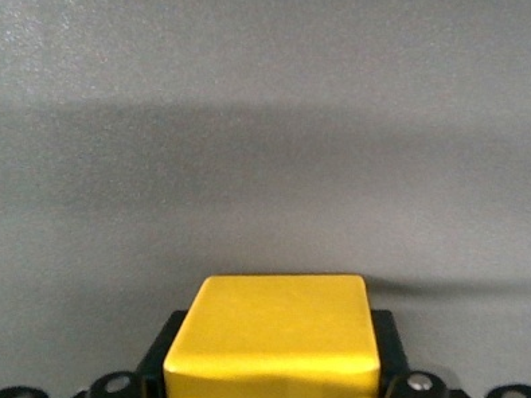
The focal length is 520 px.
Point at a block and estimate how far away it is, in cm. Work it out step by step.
Location: (272, 375)
Opposite edges: (164, 377), (379, 377)
Span in the image = 379 − 164 = 215 px
Physical span ≈ 4.7 cm
Depth = focal length × physical span ÷ span in the image = 520 × 4.7 ÷ 215 = 11.4 cm
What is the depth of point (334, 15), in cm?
14.9
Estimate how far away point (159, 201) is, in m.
0.16
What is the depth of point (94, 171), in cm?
15.6
